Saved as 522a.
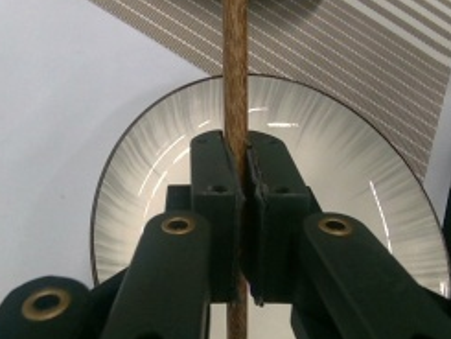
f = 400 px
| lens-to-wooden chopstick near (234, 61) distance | 0.10 m |
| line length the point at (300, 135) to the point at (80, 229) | 0.14 m |
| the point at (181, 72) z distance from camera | 0.26 m |
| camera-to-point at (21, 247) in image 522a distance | 0.19 m |
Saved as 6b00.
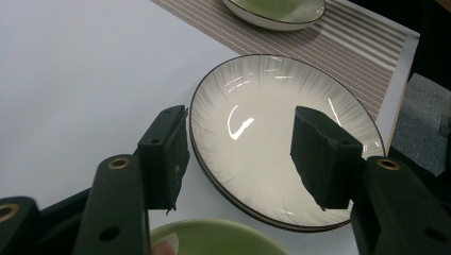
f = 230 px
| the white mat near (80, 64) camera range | 0.26 m |
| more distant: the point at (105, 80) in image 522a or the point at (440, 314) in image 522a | The point at (105, 80) in image 522a |
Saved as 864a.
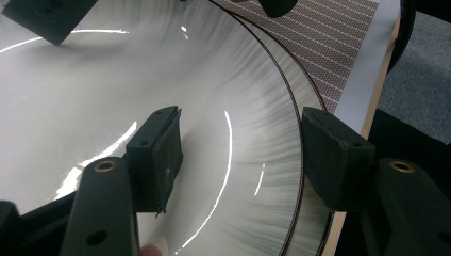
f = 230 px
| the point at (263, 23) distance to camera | 0.20 m |
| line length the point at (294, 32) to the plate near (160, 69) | 0.12 m |
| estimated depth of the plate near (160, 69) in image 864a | 0.15 m |
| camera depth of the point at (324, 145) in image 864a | 0.08 m |
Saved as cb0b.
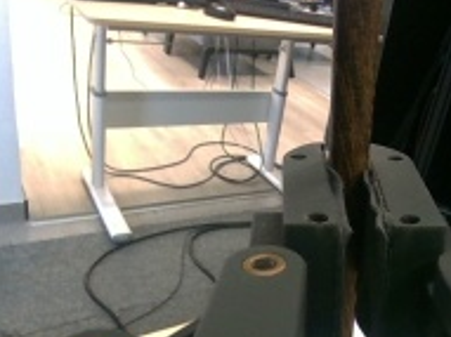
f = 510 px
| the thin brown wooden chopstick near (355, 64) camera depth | 0.09 m |
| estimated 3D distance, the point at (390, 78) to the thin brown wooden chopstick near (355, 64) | 1.82 m |
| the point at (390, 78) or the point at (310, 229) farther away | The point at (390, 78) |
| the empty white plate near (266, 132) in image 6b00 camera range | 0.23 m |
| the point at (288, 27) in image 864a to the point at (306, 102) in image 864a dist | 0.11 m |
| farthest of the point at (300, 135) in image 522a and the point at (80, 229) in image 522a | The point at (300, 135) in image 522a |
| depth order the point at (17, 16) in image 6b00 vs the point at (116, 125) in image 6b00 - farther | The point at (17, 16) in image 6b00 |
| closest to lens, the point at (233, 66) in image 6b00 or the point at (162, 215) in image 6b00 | The point at (162, 215) in image 6b00 |
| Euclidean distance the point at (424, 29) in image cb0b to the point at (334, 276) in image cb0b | 1.78 m |
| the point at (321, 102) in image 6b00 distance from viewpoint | 0.26 m |
